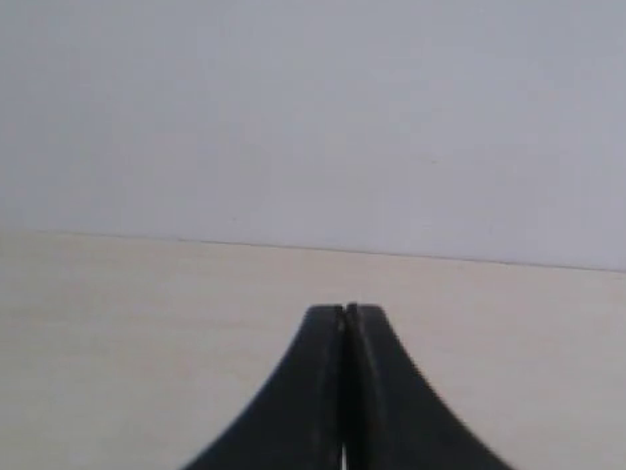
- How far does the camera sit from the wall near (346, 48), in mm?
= 502
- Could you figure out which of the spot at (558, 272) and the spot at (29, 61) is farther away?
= spot at (558, 272)
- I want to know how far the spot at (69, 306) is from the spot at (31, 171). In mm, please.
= 126
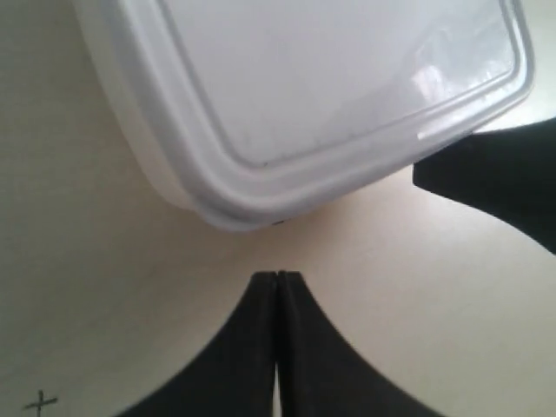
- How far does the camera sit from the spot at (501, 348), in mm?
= 268
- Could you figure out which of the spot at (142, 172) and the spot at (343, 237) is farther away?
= spot at (343, 237)
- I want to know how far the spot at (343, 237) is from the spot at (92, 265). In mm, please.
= 117
